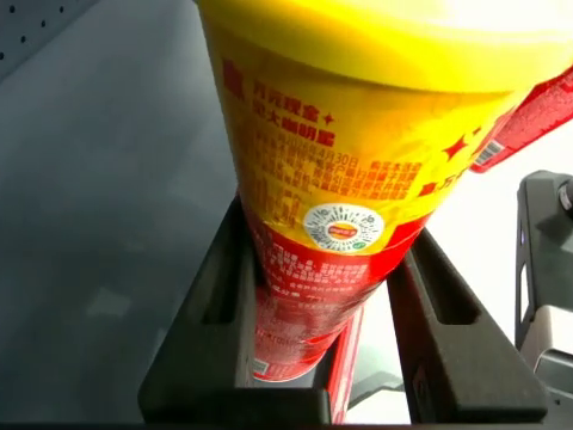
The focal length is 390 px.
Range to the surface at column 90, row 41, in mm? 356
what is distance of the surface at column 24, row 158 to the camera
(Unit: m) 0.270
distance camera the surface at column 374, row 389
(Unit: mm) 957
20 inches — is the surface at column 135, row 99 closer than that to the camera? yes
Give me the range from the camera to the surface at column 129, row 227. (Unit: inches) 10.0
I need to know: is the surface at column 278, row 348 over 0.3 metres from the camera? no
